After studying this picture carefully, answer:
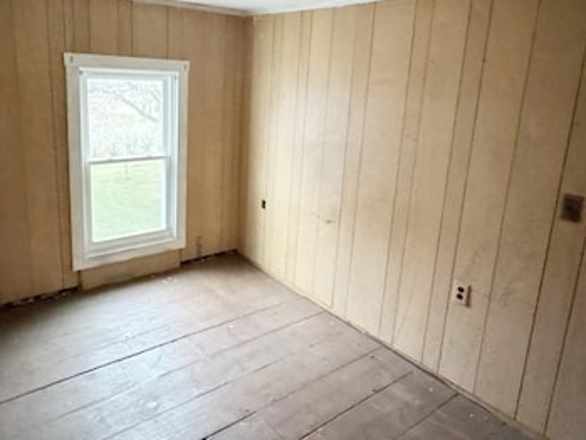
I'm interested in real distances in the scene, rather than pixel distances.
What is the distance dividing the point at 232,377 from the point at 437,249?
1.32 metres

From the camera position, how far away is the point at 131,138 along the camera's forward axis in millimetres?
3243

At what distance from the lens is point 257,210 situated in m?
3.87

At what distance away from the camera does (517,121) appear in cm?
219

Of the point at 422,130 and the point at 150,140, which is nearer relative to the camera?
the point at 422,130

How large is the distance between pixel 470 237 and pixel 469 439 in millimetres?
939

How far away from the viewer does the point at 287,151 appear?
135 inches

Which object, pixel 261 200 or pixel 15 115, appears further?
pixel 261 200

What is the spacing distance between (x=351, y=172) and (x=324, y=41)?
0.89 meters

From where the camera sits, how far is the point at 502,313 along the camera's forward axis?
7.95 ft

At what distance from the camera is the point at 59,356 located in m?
2.56

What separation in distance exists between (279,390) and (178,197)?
1.73m

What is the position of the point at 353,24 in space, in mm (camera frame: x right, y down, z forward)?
(361, -1224, 2755)

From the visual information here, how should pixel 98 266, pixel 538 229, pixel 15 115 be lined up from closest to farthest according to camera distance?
1. pixel 538 229
2. pixel 15 115
3. pixel 98 266

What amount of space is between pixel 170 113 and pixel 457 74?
205cm

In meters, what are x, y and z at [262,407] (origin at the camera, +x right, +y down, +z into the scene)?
(-0.17, 0.91, 2.38)

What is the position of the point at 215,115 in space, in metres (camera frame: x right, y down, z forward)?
(-0.64, -0.87, 3.57)

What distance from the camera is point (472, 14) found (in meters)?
2.23

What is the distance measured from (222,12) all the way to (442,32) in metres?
1.74

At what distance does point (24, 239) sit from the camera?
9.52ft

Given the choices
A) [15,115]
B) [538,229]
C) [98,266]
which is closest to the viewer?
[538,229]

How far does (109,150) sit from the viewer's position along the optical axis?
3.15 meters

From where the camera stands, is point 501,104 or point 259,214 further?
point 259,214
